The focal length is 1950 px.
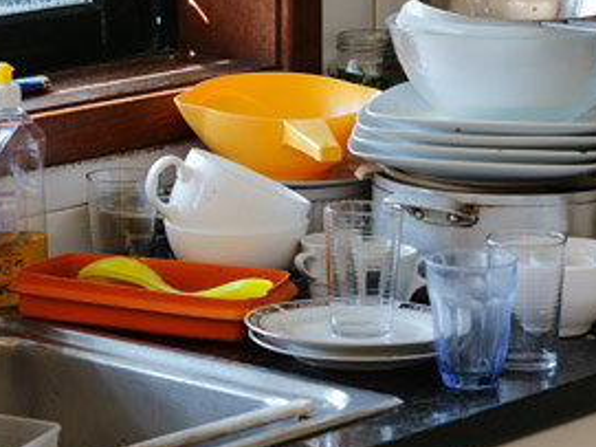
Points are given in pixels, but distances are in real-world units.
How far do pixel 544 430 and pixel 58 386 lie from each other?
0.45 m

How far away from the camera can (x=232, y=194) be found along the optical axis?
75.5 inches

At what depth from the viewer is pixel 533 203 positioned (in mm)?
1897

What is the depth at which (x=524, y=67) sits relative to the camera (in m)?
1.89

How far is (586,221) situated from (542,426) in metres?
0.35

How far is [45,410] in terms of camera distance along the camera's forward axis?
5.82ft

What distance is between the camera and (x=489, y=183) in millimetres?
1933

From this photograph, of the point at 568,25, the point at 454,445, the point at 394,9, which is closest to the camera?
the point at 454,445

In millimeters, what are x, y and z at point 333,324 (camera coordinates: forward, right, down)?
(1732, 31, 90)

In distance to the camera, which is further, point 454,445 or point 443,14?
point 443,14

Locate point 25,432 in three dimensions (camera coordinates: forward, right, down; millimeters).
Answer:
(1727, -241, 185)

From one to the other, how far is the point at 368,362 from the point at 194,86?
1.87 ft

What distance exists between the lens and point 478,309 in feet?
5.24

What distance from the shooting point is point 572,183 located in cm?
194

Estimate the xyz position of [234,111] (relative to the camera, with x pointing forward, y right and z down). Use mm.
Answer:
(2144, -70, -123)

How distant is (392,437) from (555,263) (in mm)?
260

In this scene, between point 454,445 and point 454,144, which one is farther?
point 454,144

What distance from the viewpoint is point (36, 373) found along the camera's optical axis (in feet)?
5.85

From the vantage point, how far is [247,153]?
2.07 m

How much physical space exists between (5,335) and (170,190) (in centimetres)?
33

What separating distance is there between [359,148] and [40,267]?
1.12 feet

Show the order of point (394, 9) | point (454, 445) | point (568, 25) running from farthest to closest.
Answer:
point (394, 9) > point (568, 25) > point (454, 445)

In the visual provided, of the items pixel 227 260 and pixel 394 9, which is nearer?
pixel 227 260
